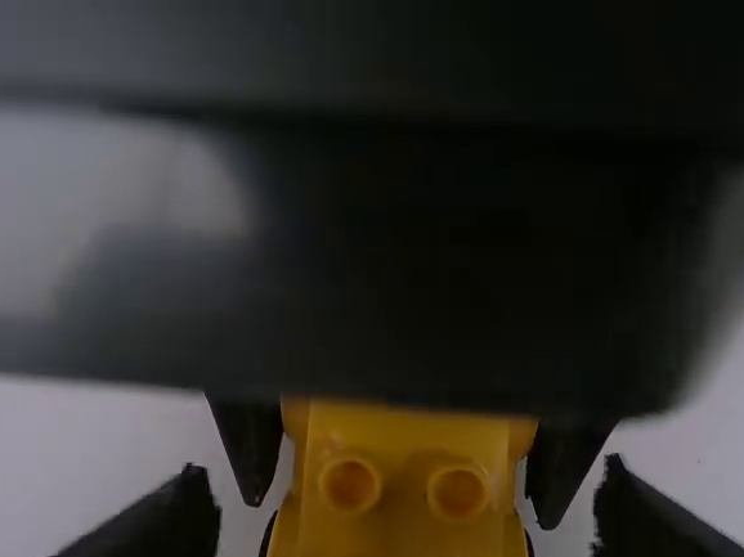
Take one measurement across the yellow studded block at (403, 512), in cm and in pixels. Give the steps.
Actual size ~ 4.8 cm
Edges: (281, 508), (518, 516)
Apparent size = sqrt((518 - 281)**2 + (516 - 508)**2) = 237 px
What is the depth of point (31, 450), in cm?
13.6
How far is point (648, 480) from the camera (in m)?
0.13
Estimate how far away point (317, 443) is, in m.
0.09
